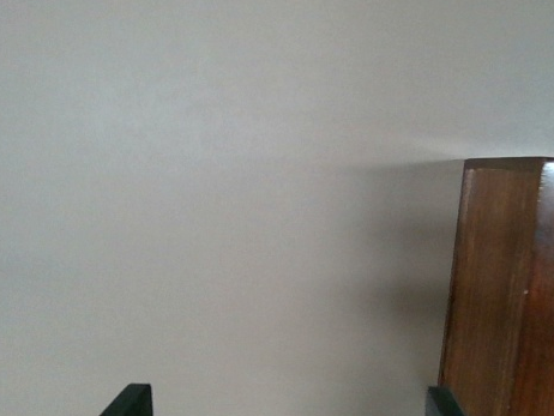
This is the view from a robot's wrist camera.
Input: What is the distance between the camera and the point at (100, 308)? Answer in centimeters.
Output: 63.2 cm
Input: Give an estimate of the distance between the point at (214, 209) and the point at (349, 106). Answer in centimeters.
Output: 21.5 cm
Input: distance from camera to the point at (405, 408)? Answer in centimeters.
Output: 60.5 cm
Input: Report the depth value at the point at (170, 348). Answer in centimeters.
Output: 62.8 cm
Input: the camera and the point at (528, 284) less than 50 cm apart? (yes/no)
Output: Yes
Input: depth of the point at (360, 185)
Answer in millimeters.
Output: 586 mm
